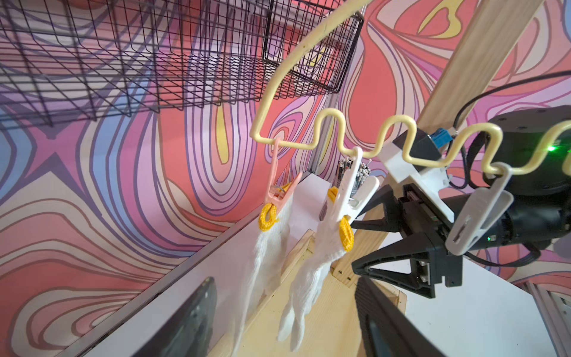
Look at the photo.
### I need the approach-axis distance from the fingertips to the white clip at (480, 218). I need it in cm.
The gripper's remaining advance to be level with the white clip at (480, 218) is 8.3 centimetres.

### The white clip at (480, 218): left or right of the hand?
In this image, the white clip at (480, 218) sits on the gripper's right.

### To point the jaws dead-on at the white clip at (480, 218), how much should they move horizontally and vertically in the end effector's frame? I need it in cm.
The alignment correction needed for the white clip at (480, 218) in the end effector's frame is 17.7 centimetres to the right and 2.7 centimetres down.

